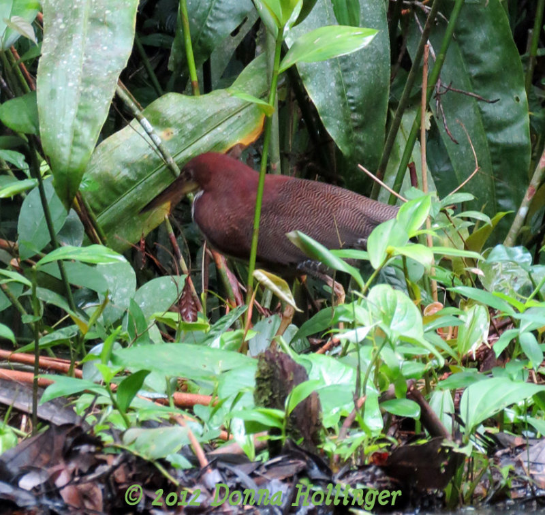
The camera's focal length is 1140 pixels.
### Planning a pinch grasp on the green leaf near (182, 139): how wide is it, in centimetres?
I'd estimate 15.4 cm.

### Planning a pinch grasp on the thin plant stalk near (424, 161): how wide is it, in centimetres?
I'd estimate 0.8 cm.

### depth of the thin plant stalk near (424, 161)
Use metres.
About 2.244 m.

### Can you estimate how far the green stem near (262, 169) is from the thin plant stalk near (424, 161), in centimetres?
Somewhere around 55.2 cm.

